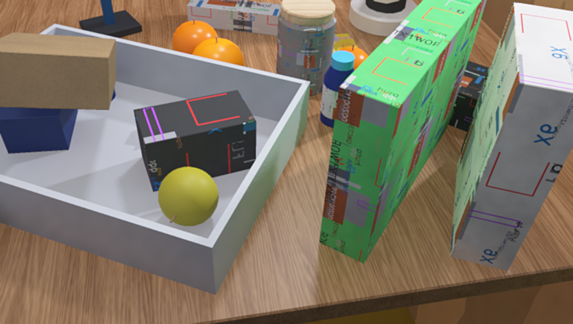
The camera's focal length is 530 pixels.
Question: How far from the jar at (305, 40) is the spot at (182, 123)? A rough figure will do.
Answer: Approximately 226mm.

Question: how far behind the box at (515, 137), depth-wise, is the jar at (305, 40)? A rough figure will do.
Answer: Approximately 270mm.

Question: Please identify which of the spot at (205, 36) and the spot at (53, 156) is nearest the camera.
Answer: The spot at (53, 156).

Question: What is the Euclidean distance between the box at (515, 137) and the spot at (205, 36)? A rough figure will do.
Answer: Approximately 508mm.

